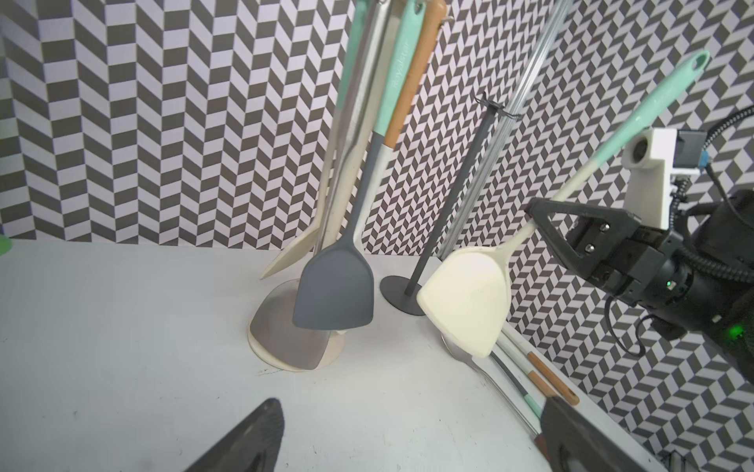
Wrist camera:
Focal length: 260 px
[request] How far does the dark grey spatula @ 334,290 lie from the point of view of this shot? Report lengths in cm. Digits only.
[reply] 31.2
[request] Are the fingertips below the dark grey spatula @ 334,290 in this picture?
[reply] yes
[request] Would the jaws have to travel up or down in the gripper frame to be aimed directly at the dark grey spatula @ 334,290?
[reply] down
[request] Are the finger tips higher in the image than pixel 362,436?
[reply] yes
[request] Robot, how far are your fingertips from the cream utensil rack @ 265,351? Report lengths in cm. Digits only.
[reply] 31.2
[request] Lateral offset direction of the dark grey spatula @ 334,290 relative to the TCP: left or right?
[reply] left
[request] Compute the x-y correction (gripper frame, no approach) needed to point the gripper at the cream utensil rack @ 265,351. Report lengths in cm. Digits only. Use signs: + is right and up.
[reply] -17.3, -17.8
